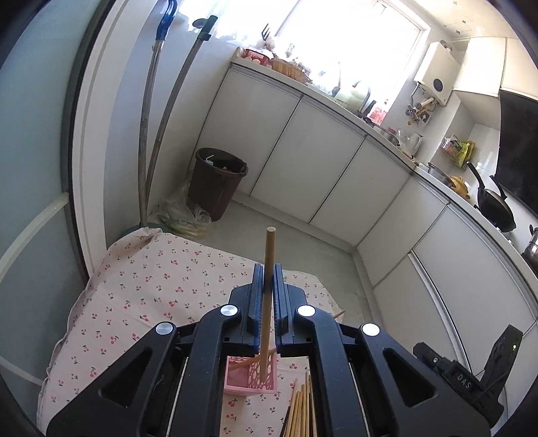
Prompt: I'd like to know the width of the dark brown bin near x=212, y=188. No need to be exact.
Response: 21 centimeters.

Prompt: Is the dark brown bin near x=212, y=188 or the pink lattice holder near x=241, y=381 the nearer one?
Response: The pink lattice holder.

